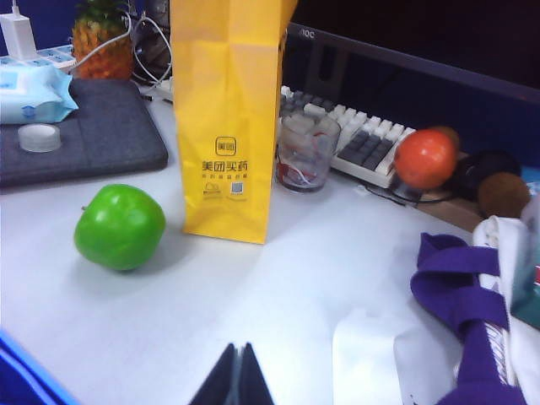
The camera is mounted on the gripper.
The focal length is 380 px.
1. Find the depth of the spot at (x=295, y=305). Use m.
The depth is 0.376 m.
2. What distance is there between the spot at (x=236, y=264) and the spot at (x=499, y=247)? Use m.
Around 0.261 m.
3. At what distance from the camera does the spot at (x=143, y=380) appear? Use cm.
Approximately 29.8 cm.
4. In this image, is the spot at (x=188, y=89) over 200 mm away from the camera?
Yes.
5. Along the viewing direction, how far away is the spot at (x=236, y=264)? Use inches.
About 16.1 in.
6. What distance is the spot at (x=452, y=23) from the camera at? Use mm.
Roughly 442 mm.
